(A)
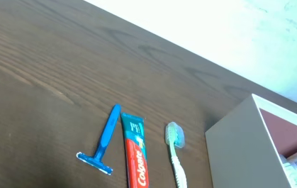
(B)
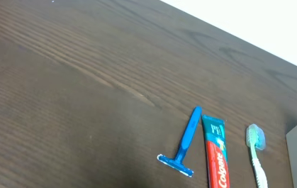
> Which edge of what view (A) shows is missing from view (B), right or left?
right
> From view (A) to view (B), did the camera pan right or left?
left
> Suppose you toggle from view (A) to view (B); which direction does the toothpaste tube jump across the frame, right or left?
right
